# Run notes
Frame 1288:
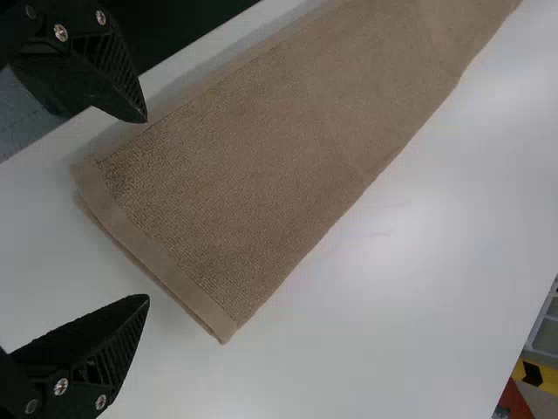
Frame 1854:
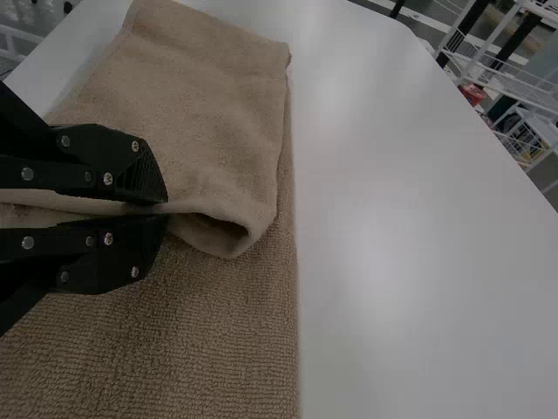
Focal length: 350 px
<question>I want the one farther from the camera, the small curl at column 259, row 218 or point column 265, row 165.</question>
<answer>point column 265, row 165</answer>
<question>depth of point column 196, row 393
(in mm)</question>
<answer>164</answer>
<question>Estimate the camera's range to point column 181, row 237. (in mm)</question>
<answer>216</answer>
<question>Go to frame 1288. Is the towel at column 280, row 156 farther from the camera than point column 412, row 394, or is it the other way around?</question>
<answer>point column 412, row 394</answer>
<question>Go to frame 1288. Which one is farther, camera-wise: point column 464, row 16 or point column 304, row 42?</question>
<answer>point column 464, row 16</answer>
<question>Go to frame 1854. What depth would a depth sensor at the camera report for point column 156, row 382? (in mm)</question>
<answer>162</answer>
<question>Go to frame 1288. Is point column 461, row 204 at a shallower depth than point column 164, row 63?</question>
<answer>no</answer>
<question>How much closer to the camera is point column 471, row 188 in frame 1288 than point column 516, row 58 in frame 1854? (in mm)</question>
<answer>4513</answer>
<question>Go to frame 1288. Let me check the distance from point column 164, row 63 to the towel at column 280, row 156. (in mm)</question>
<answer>118</answer>
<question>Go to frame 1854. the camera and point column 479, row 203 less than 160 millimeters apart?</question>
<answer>no</answer>
